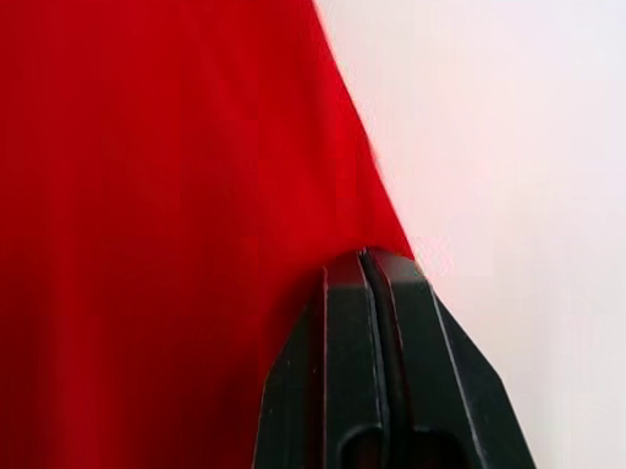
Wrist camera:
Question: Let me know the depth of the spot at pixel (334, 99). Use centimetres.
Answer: Its depth is about 11 cm.

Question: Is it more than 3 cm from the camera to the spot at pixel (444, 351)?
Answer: yes

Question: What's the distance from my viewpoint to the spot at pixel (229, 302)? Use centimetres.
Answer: Looks like 9 cm.

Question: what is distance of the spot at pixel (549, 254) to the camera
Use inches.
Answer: It's roughly 4 in from the lens.

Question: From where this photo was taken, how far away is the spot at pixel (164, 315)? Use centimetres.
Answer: I'd estimate 9 cm.

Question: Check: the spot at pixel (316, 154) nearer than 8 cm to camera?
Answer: no

